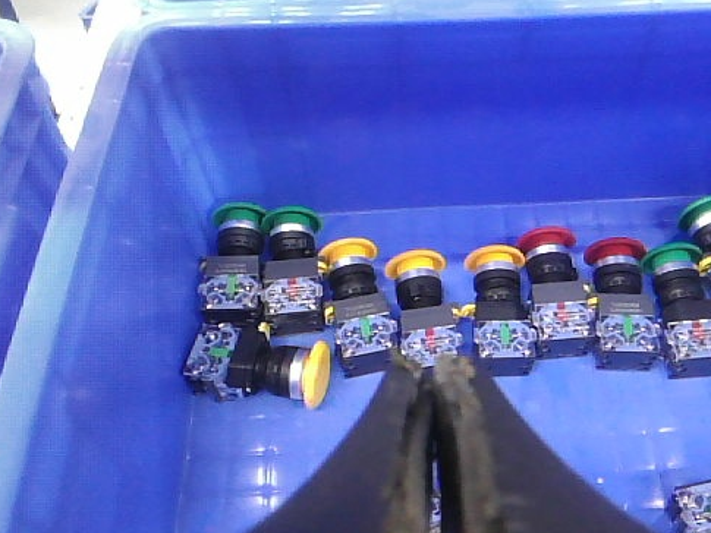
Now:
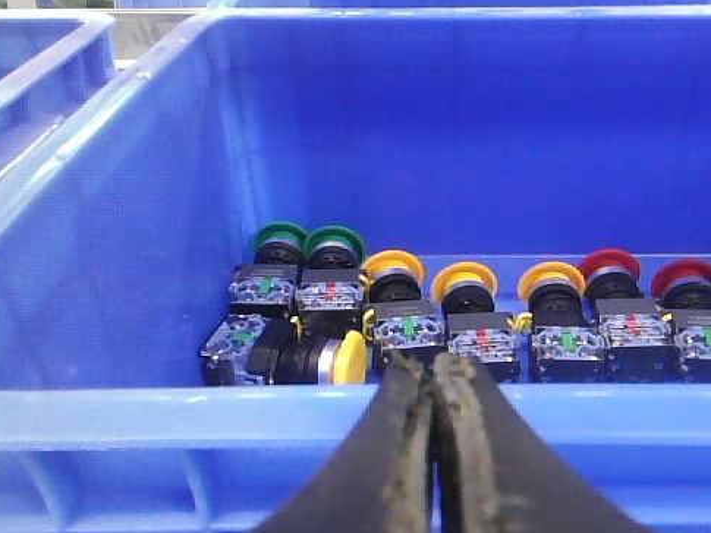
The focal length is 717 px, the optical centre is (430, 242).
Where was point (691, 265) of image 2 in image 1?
[620, 243]
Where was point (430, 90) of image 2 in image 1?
[375, 83]
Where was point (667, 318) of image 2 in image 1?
[593, 302]
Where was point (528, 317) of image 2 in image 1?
[472, 308]
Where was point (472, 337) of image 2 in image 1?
[422, 337]
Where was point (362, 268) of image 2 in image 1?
[320, 255]
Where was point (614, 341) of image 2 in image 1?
[545, 333]
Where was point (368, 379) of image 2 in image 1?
[333, 368]
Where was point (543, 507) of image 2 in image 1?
on the gripper
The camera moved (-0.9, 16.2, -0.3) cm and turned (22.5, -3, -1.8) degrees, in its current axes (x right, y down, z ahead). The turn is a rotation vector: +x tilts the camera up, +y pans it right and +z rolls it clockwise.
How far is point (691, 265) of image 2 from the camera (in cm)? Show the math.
In image 1: (620, 243)
Lens distortion: small
With the camera's turn undone = (620, 243) rotated by (-22.5, 3, 1.8) degrees = (675, 550)
Shift in y = 550 - 265 = 285 px
Pixels from centre = 550 - 242 = 308 px
Depth = (focal length · move down - pixels from centre · move ahead) / shift = (717 · 16.2 - 308 · (-0.3)) / 285 = (11615.4 - (-92.4)) / 285 = 11707.8 / 285 = 41.1 cm
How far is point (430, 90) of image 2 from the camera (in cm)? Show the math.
In image 1: (375, 83)
Lens distortion: small
With the camera's turn undone = (375, 83) rotated by (-22.5, 3, 1.8) degrees = (414, 367)
Shift in y = 367 - 90 = 277 px
Pixels from centre = 367 - 242 = 125 px
Depth = (focal length · move down - pixels from centre · move ahead) / shift = (717 · 16.2 - 125 · (-0.3)) / 277 = (11615.4 - (-37.5)) / 277 = 11652.9 / 277 = 42.1 cm
